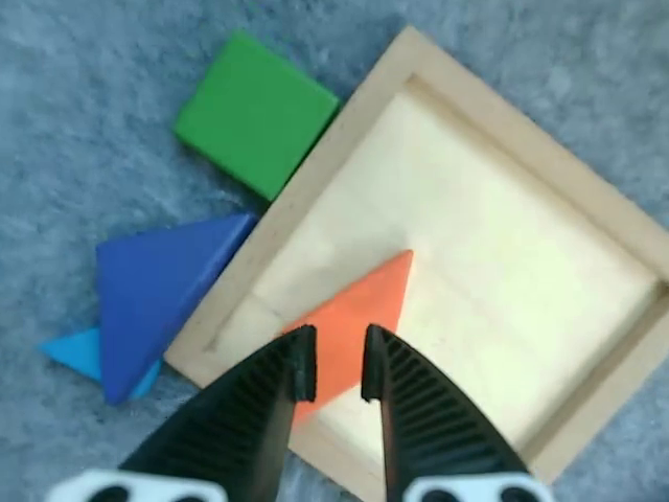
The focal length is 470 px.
(1) Depth reading at the dark blue triangle at pixel x=157, y=292?
Solution: 0.135 m
(2) Please tell me the depth of the orange triangle at pixel x=361, y=303 as seen from the camera.
Solution: 0.142 m
(3) Grasp planning: width of the green square?
Solution: 0.035 m
